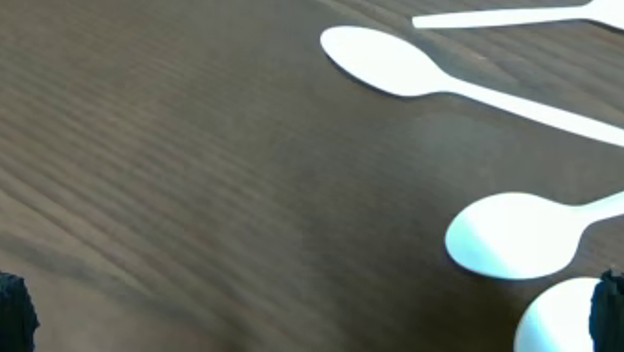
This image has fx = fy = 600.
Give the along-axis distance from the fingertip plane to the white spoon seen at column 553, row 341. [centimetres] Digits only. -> 8.2
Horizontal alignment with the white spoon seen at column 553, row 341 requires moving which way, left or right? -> right
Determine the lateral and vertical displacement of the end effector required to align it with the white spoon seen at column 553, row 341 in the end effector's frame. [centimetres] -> right: 8.9, down: 10.0
